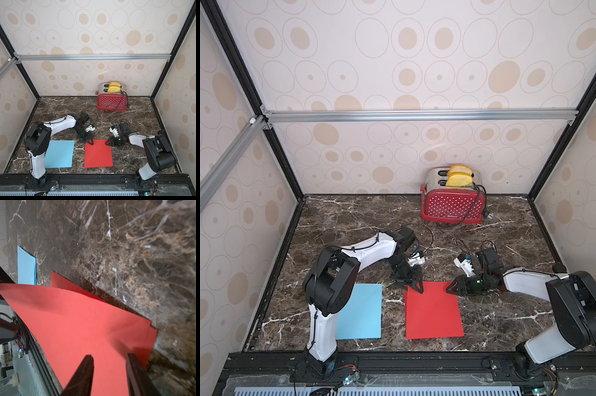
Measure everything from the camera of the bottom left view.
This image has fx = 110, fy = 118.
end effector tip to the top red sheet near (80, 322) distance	2.5 inches.
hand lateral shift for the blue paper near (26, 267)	8.9 inches left.
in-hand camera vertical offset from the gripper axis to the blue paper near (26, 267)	0.9 inches up.
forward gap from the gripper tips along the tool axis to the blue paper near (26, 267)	9.2 inches.
